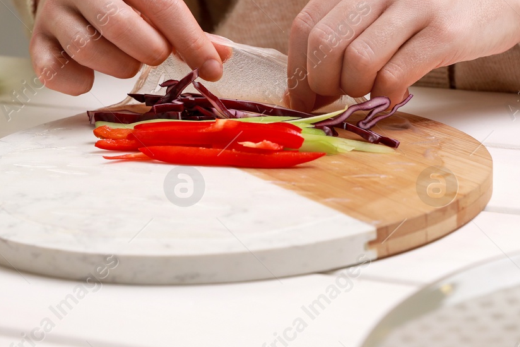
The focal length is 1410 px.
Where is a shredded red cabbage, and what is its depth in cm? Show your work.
Location: (238, 109)
Endpoints: (87, 112), (405, 103)
Size in pixels = sqrt((405 - 87)**2 + (112 - 103)**2) = 318 px
Actual size ~ 18.3 cm
Distance = focal length * actual size / size in pixels = 1410 * 18.3 / 318 = 81.1 cm
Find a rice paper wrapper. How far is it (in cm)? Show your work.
Location: (236, 76)
Endpoints: (139, 72), (364, 98)
Size in pixels = sqrt((364 - 139)**2 + (98 - 72)**2) = 226 px
Actual size ~ 13.6 cm
Distance = focal length * actual size / size in pixels = 1410 * 13.6 / 226 = 84.8 cm
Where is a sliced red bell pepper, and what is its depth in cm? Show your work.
Location: (226, 157)
Endpoints: (105, 157), (324, 155)
Size in pixels = sqrt((324 - 105)**2 + (157 - 155)**2) = 219 px
Actual size ~ 11.2 cm
Distance = focal length * actual size / size in pixels = 1410 * 11.2 / 219 = 72.1 cm
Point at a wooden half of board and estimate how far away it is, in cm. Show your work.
Location: (400, 183)
Endpoints: (243, 169), (491, 179)
Size in pixels = sqrt((491 - 243)**2 + (179 - 169)**2) = 248 px
Actual size ~ 12.2 cm
Distance = focal length * actual size / size in pixels = 1410 * 12.2 / 248 = 69.4 cm
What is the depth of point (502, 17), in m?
0.800
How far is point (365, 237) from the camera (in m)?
0.636
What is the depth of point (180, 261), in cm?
62.1
